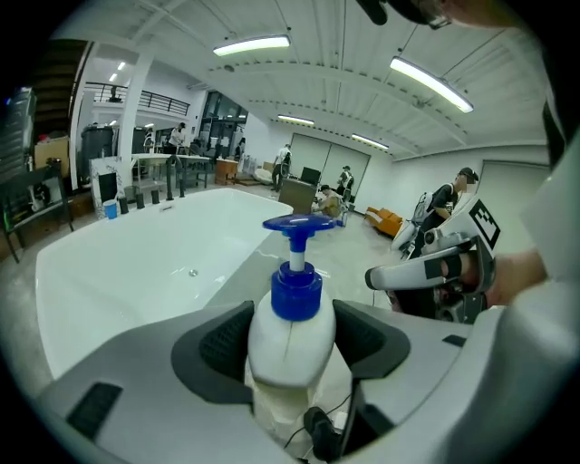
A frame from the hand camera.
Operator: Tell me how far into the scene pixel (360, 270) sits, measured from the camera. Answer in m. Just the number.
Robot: 1.630
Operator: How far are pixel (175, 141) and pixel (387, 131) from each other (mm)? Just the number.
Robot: 6482
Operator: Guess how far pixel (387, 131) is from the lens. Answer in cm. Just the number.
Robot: 285.2
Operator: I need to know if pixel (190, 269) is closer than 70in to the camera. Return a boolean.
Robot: true
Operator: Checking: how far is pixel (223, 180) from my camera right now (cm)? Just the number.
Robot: 378.5
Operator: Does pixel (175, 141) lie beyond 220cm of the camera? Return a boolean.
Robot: true
